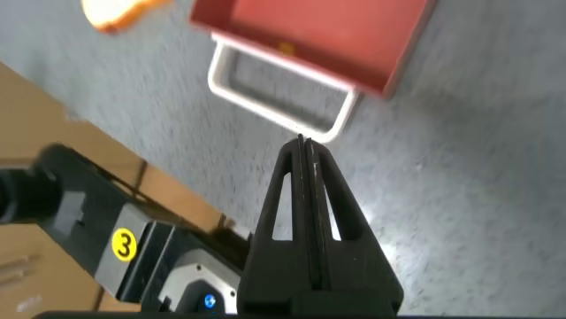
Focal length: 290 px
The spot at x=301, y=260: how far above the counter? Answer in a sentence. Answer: It's 8.3 in up.
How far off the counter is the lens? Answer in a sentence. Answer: The camera is at 11.1 in.
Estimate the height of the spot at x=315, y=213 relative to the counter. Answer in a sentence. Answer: Its height is 7.7 in.
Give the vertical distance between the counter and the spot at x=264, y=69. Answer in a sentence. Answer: Its height is 0.0 in.
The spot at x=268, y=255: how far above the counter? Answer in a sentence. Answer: Its height is 8.4 in.
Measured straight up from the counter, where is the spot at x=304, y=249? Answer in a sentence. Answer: It's 8.1 in up.
